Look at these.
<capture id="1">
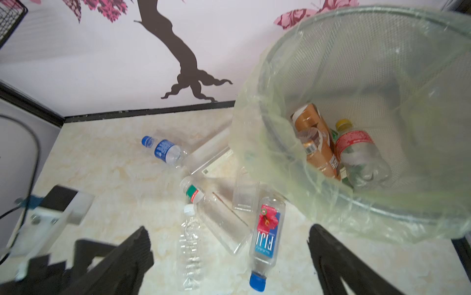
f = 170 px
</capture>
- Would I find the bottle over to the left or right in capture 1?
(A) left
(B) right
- B
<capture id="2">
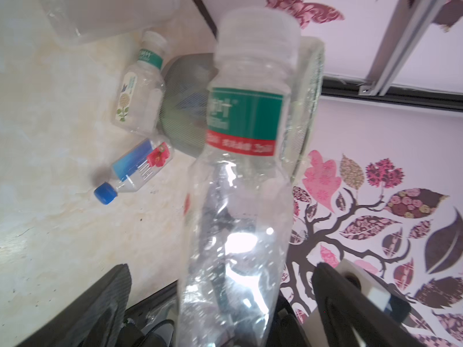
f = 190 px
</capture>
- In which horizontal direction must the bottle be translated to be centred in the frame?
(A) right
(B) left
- A
